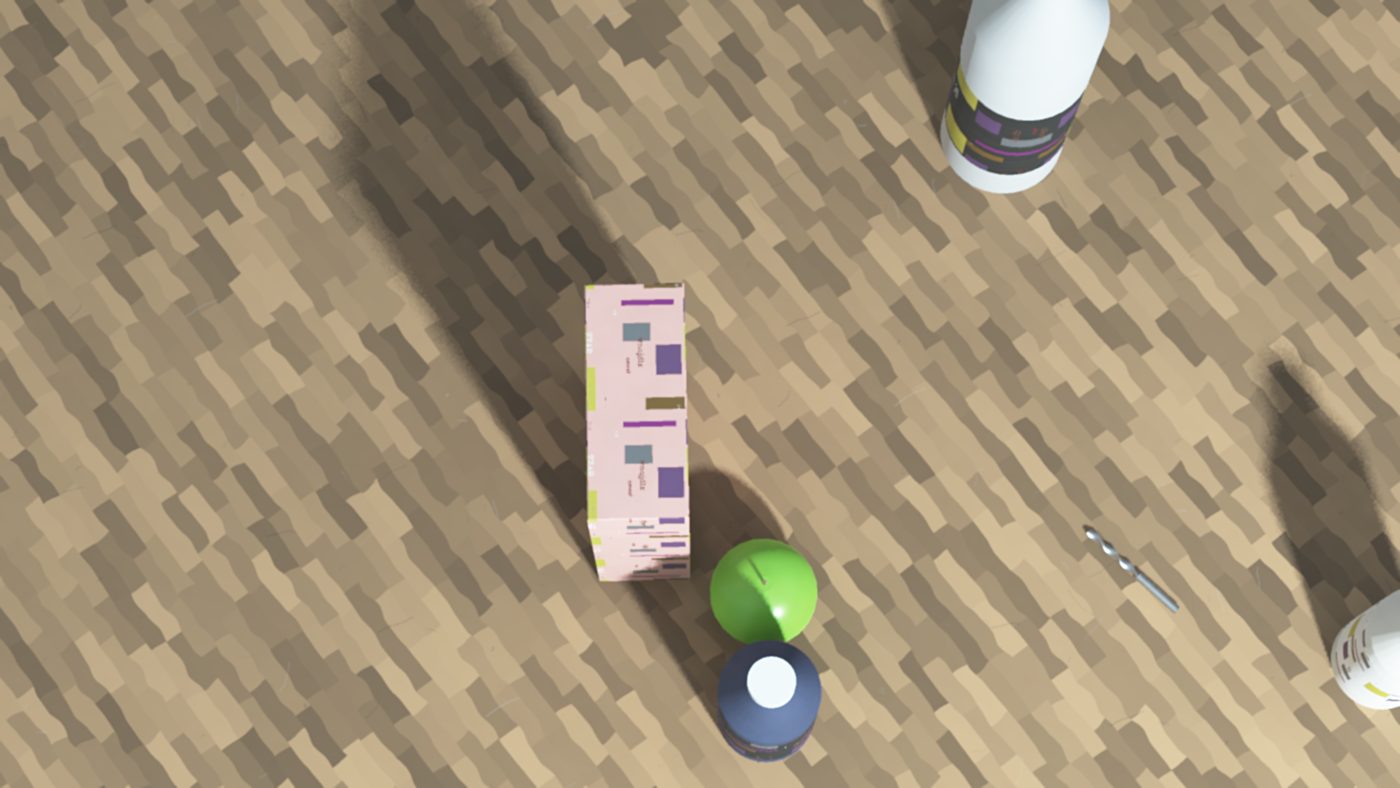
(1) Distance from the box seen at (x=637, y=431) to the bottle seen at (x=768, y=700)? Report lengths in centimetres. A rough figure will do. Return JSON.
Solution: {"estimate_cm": 19}
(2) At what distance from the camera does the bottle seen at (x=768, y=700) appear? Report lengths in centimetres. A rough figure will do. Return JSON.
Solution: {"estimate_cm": 170}
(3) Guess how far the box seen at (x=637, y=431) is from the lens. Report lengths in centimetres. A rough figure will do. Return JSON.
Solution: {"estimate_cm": 168}
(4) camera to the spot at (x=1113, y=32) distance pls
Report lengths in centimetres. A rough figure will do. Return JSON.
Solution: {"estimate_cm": 198}
